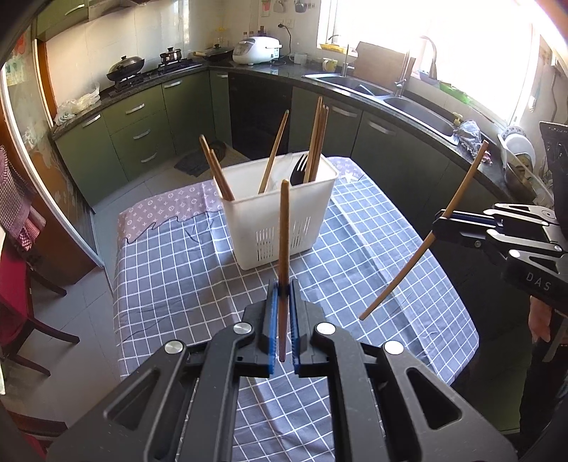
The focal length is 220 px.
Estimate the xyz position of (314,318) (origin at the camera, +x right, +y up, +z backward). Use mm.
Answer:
(14, -37, -88)

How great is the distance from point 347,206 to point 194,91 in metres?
1.58

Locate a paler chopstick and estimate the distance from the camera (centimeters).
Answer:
(458, 198), 12.1 centimeters

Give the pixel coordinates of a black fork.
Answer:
(301,170)

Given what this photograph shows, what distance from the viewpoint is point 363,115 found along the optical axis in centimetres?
75.9

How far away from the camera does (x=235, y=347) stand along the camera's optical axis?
70 millimetres

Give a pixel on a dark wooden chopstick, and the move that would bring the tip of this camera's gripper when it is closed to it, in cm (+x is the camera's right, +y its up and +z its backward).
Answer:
(284, 227), offset (0.1, 3.7, 2.0)

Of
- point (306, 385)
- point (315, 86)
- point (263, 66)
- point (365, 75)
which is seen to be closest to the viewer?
point (306, 385)

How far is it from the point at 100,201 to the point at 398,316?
196.2 centimetres

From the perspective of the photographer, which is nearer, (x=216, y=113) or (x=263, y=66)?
(x=263, y=66)

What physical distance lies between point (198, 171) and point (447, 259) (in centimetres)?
176.7

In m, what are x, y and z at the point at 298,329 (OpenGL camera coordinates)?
(0.006, -0.039, -0.082)

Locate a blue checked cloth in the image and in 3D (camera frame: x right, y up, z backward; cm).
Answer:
(199, 269), at (-13.6, -6.1, -33.9)

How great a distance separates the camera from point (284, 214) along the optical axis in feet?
0.36

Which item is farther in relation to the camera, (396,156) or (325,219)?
(396,156)

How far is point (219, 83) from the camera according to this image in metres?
1.29

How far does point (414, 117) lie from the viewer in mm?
864

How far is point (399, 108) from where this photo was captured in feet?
2.90

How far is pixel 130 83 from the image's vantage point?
1050 millimetres

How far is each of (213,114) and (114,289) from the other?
5.699ft

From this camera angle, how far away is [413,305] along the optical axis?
0.31 metres
